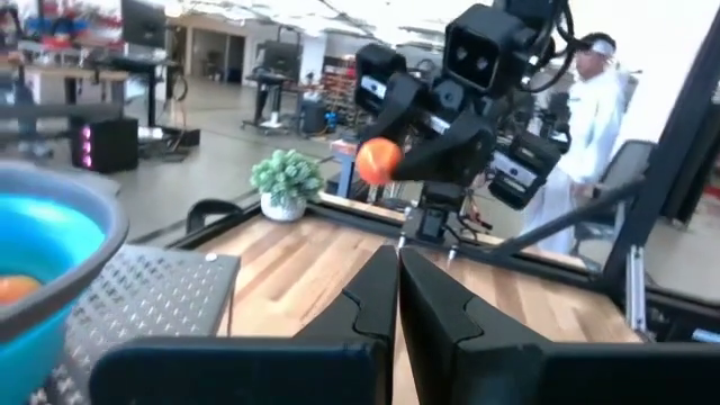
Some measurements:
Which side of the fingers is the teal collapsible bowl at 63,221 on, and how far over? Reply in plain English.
Centering the tool tip on the teal collapsible bowl at 63,221 calls for a sideways translation of 18.8 centimeters left.

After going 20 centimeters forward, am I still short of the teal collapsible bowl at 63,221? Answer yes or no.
no

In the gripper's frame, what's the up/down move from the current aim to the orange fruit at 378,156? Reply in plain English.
In the eye-in-hand camera, the up/down gap between the gripper's aim and the orange fruit at 378,156 is 0.3 centimeters up.

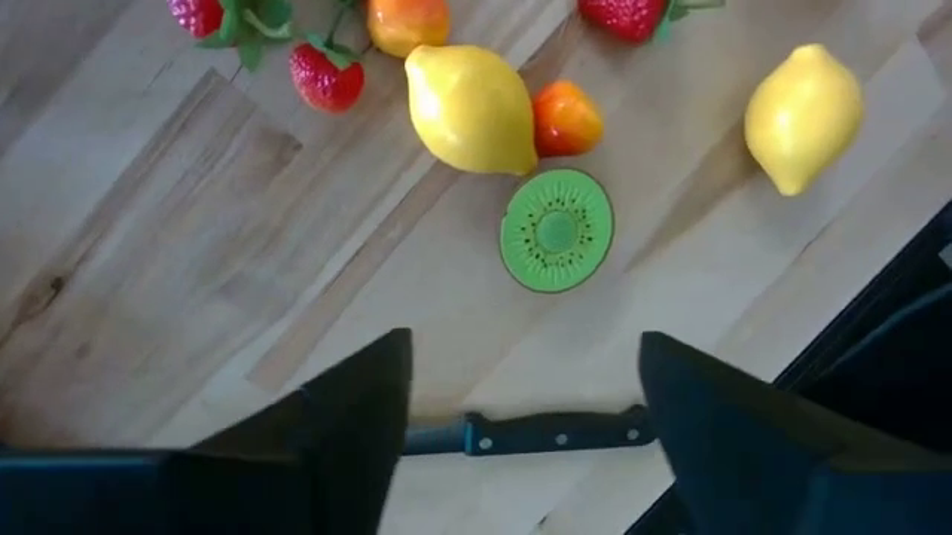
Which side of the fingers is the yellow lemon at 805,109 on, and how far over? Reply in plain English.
Centering the tool tip on the yellow lemon at 805,109 calls for a sideways translation of 12.7 centimeters right.

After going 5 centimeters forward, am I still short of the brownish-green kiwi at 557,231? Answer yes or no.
yes

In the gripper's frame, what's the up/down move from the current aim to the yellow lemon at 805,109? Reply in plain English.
In the eye-in-hand camera, the up/down gap between the gripper's aim and the yellow lemon at 805,109 is 5.1 centimeters up.

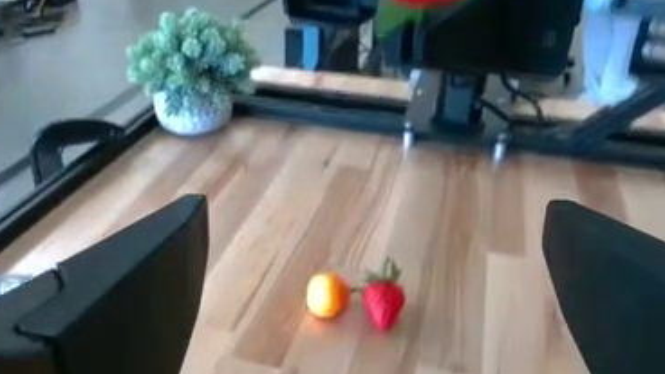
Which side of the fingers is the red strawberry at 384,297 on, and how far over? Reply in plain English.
Centering the tool tip on the red strawberry at 384,297 calls for a sideways translation of 3.2 centimeters right.

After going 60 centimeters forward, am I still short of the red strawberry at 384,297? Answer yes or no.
no

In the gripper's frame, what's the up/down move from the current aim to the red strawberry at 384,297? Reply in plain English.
In the eye-in-hand camera, the up/down gap between the gripper's aim and the red strawberry at 384,297 is 20.6 centimeters down.

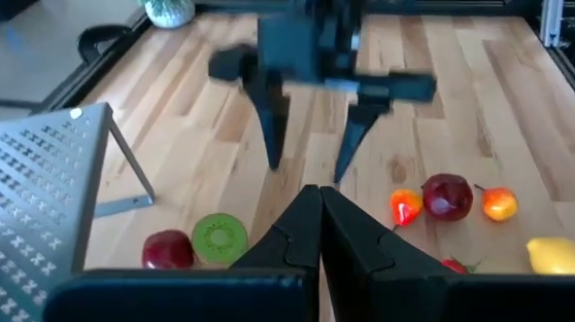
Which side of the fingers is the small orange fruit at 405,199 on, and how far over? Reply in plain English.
Centering the tool tip on the small orange fruit at 405,199 calls for a sideways translation of 10.7 centimeters right.

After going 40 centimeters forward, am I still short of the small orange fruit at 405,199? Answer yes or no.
no

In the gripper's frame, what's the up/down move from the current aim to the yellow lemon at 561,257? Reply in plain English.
In the eye-in-hand camera, the up/down gap between the gripper's aim and the yellow lemon at 561,257 is 12.1 centimeters down.

